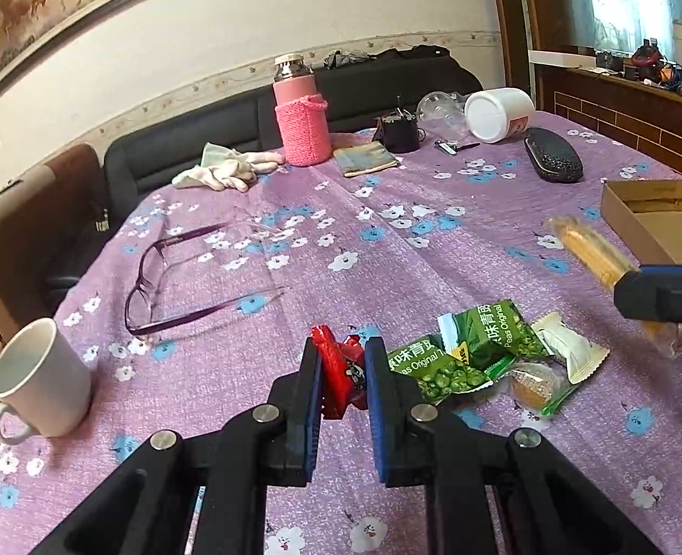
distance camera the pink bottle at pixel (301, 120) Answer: About 0.482 m.
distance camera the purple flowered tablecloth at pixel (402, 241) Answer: About 0.289 m.
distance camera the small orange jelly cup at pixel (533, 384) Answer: About 0.149 m.
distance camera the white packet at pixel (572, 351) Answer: About 0.154 m.
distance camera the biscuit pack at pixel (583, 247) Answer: About 0.116 m.
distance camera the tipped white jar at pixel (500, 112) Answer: About 0.424 m.
